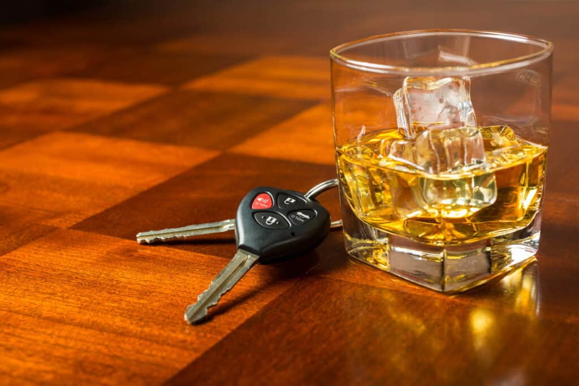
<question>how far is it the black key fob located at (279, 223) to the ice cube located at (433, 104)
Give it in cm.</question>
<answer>7.6 cm</answer>
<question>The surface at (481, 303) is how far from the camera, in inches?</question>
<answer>15.7 in</answer>
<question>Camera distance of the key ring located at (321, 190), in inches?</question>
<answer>18.1 in</answer>
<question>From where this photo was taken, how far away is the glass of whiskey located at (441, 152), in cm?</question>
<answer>39.9 cm</answer>
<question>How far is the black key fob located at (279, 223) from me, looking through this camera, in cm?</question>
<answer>43.6 cm</answer>
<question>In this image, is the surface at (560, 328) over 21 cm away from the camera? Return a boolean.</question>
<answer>true</answer>
